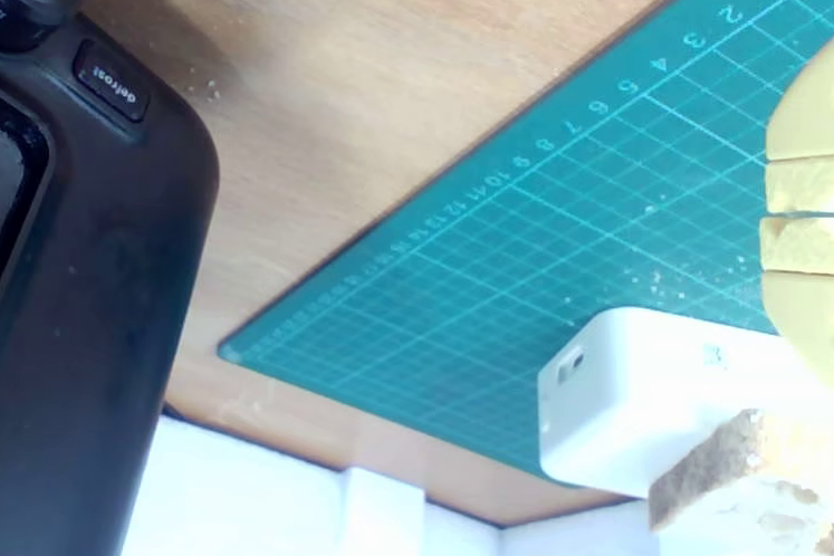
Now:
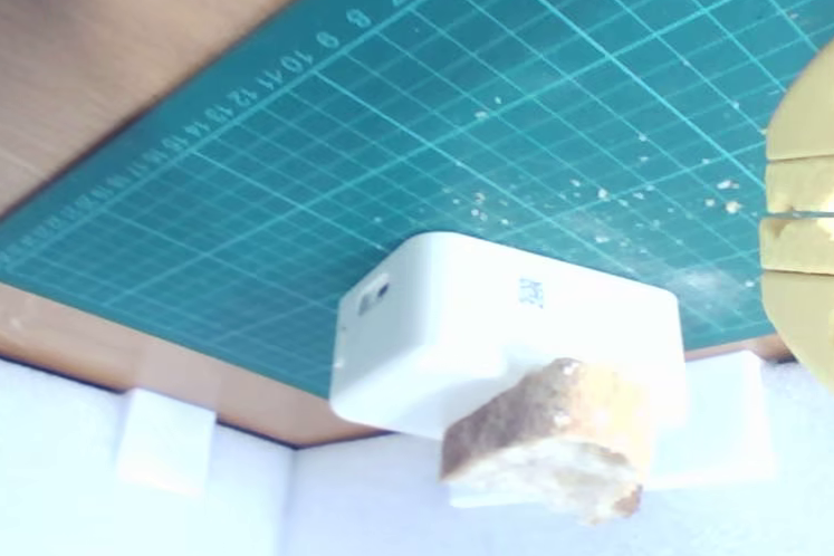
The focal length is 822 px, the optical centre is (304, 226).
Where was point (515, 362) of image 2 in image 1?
[707, 417]
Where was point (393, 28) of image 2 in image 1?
[572, 149]
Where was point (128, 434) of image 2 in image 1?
[351, 510]
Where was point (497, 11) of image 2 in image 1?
[654, 132]
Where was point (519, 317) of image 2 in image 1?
[705, 377]
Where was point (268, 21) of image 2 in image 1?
[475, 152]
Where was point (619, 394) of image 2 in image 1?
[801, 437]
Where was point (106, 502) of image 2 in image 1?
out of view
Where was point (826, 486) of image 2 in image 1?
out of view
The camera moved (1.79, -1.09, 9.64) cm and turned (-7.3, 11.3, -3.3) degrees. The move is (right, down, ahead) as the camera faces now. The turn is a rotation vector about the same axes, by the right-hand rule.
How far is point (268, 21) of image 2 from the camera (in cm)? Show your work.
Match in image 1: (475, 152)
Lens distortion: small
Without the rotation = (475, 152) rotated by (7.3, -11.3, 3.3) degrees = (319, 53)
Shift in x = 319 − 268 = 51 px
Pixels from centre = 319 − 304 = 15 px
Depth = (focal length × move right − pixels from centre × move ahead) / shift = (822 × 1.79 − 15 × 9.64) / 51 = (1471.38 − 144.6) / 51 = 1326.78 / 51 = 26.0 cm
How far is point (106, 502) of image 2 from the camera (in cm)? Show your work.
Match in image 1: out of view, so can't triangulate
Depth by eye ≈ 60.5 cm
